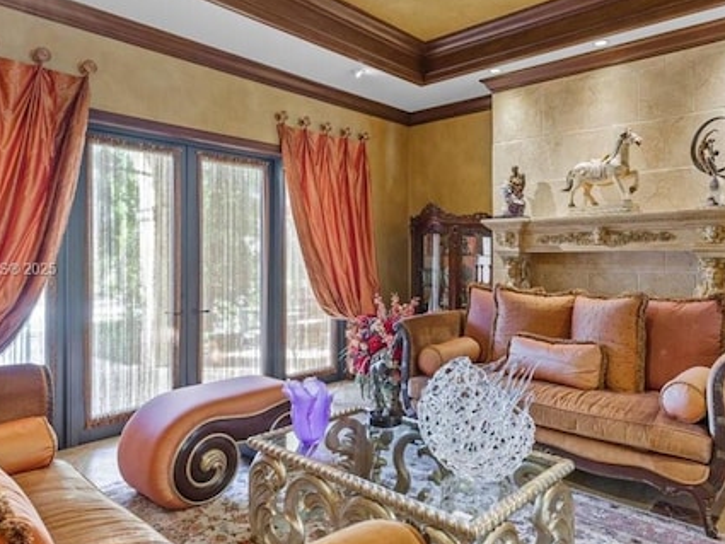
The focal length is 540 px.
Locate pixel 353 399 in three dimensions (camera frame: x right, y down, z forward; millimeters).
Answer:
(-67, 1108, 4710)

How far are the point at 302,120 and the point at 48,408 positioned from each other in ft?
11.0

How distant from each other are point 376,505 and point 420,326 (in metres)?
1.99

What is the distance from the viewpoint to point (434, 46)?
15.7 feet

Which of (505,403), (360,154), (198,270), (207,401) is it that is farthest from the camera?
(360,154)

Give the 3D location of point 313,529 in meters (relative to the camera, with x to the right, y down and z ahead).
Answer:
(-0.22, 1.17, 2.47)

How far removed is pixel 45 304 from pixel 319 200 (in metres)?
2.35

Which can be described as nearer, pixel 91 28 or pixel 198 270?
pixel 91 28

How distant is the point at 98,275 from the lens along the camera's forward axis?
12.6ft

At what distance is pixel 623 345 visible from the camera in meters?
3.20

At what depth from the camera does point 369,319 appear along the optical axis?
3.20m

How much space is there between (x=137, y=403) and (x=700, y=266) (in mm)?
4206

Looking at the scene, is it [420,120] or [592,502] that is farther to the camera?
[420,120]

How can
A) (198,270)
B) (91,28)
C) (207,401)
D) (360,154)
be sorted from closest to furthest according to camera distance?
(207,401) < (91,28) < (198,270) < (360,154)

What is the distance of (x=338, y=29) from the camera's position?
415cm

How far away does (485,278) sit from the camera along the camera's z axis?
17.1ft

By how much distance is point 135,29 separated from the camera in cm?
382

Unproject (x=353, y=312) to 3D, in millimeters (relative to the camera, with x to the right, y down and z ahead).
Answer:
(-76, 399, 5307)

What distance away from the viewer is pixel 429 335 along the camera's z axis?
3826mm

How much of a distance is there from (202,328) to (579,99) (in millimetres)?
3631

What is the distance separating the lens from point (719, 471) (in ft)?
7.89

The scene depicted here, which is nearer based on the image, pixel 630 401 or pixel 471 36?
pixel 630 401

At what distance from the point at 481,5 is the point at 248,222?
2.56m
